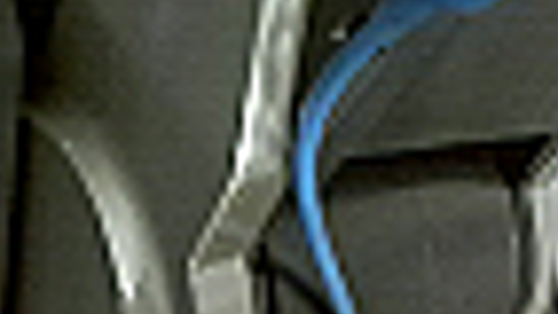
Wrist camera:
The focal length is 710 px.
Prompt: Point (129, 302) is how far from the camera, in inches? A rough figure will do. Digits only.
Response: 6

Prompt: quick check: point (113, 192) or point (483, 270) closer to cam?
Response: point (113, 192)

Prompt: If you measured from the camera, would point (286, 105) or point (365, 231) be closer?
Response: point (286, 105)

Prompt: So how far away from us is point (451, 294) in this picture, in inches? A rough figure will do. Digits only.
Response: 8

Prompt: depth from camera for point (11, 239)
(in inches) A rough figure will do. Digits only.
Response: 7

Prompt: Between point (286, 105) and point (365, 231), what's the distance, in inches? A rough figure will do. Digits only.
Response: 2

